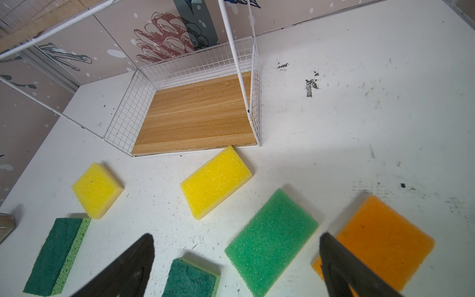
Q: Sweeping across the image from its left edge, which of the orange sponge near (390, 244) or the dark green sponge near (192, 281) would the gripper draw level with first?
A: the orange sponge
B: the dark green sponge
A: B
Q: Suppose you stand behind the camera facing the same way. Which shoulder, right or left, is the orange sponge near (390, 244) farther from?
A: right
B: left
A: B
